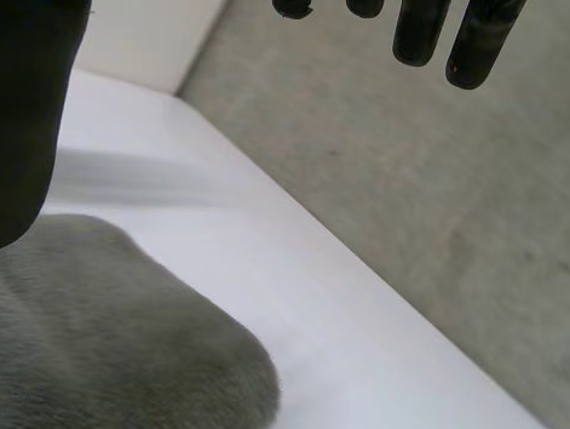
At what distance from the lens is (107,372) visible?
0.933 ft

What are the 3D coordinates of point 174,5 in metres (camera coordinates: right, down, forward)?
(-0.192, -0.363, 0.802)

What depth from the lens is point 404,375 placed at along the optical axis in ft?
1.698

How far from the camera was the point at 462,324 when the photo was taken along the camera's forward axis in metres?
0.655

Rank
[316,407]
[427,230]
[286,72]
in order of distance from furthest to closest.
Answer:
[286,72], [427,230], [316,407]

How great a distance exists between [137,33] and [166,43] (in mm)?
67

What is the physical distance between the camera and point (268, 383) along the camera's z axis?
35.9cm

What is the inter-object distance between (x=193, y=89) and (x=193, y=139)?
21.1 centimetres

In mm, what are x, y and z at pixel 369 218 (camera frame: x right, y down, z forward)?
(128, 6, 728)

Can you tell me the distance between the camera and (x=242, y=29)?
0.863 m

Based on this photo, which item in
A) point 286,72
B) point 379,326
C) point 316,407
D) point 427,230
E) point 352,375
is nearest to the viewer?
point 316,407

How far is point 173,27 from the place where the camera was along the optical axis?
829 millimetres

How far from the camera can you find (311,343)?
0.471 metres

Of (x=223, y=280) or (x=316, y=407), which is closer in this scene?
(x=316, y=407)

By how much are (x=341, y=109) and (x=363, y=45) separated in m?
0.104

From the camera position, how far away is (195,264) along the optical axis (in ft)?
1.553

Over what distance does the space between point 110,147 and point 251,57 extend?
1.230 feet

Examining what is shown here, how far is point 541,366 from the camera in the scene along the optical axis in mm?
604

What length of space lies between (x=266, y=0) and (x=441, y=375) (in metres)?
0.663

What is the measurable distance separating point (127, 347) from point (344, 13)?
0.632 m

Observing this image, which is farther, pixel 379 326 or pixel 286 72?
pixel 286 72

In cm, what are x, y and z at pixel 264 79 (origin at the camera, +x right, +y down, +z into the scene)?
(-3.7, -24.0, 83.6)

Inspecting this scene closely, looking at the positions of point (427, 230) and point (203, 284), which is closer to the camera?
point (203, 284)
